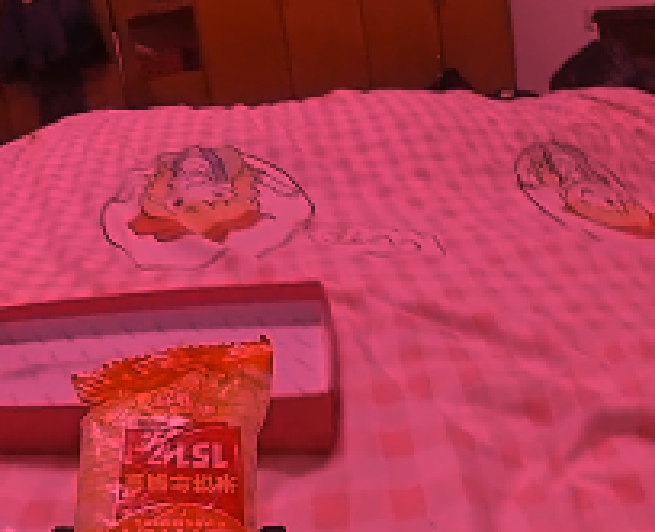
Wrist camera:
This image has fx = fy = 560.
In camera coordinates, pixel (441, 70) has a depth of 276cm.
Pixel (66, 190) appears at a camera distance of 73cm.
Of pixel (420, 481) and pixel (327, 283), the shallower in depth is pixel (420, 481).
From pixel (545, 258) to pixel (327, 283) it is 24cm.
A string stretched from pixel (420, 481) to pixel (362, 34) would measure 275cm.
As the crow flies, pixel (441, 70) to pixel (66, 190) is 244cm.
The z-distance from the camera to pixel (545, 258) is 54cm.
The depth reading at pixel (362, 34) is 267cm.
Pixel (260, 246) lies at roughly 57cm from the camera.
